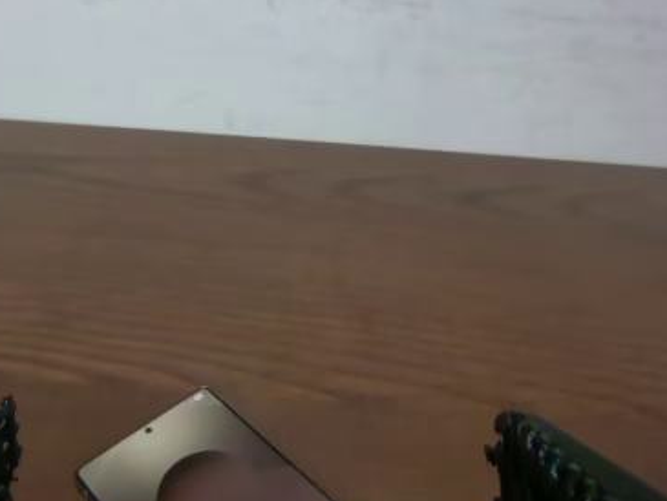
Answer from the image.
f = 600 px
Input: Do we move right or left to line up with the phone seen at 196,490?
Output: left
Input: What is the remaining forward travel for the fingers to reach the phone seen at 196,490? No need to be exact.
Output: Something like 11 centimeters.
